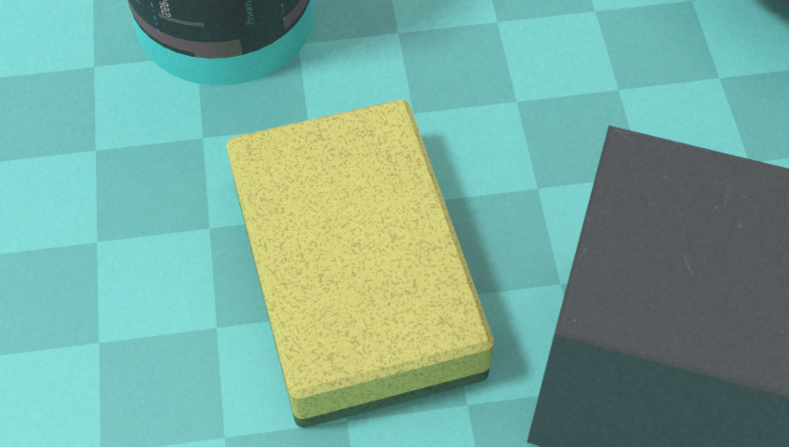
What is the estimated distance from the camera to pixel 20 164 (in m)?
0.41

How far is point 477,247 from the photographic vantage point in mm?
389

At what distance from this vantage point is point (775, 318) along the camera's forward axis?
0.29 metres

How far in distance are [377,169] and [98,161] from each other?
100 mm

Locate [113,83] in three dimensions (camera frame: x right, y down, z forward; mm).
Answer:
(-99, -49, 424)

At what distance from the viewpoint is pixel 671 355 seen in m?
0.29

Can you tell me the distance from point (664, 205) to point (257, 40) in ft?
0.53

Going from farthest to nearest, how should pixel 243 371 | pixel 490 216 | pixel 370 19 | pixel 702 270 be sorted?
pixel 370 19 > pixel 490 216 > pixel 243 371 > pixel 702 270

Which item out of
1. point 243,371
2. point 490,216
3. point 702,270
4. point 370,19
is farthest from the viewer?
point 370,19

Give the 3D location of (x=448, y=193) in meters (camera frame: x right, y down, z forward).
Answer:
(0.018, -0.010, 0.400)

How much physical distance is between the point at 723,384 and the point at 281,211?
144mm

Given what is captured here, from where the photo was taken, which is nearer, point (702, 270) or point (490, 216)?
point (702, 270)

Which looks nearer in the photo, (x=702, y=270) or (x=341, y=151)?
(x=702, y=270)

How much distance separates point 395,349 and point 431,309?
0.054 feet

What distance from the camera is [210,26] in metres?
0.40

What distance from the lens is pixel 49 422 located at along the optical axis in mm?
359

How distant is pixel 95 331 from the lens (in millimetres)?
374

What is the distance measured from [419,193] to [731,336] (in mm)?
114

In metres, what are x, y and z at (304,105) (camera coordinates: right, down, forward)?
(-0.031, -0.041, 0.419)

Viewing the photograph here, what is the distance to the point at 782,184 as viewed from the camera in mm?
314

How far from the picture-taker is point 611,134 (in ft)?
1.06

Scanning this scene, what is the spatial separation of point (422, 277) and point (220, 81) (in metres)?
0.12

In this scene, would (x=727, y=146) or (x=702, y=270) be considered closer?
(x=702, y=270)
